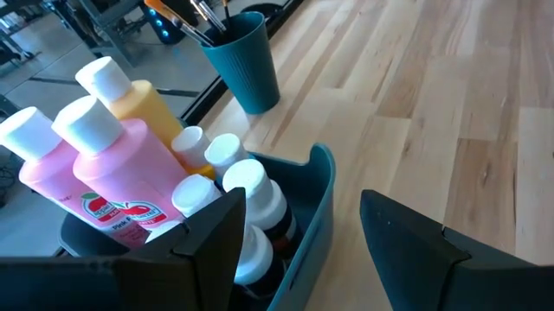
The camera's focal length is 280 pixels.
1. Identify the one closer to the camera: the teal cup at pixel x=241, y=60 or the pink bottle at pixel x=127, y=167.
The pink bottle is the nearer one.
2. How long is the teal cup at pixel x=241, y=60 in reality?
Maybe 120 mm.
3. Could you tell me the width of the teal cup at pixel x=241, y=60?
About 68 mm across.
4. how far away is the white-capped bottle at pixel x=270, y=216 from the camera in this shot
I'd say 179 mm.
